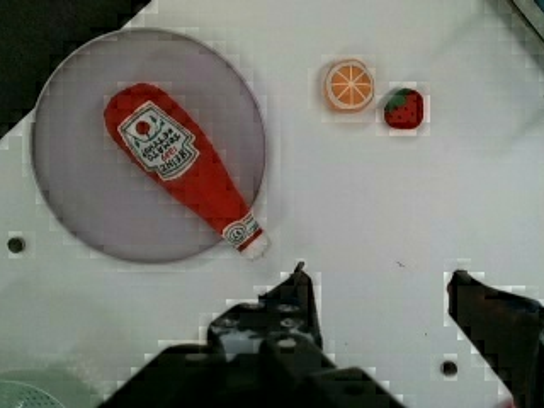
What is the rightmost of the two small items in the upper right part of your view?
A toy strawberry
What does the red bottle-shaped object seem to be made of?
Soft fabric, like a plush toy
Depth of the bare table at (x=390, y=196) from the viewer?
0.559m.
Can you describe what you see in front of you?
A toy ketchup bottle lies across a round grey plate on a white surface, with a small toy orange and a toy strawberry to the right, a greenish mesh-like item in the lower left corner, and my black gripper at the bottom.
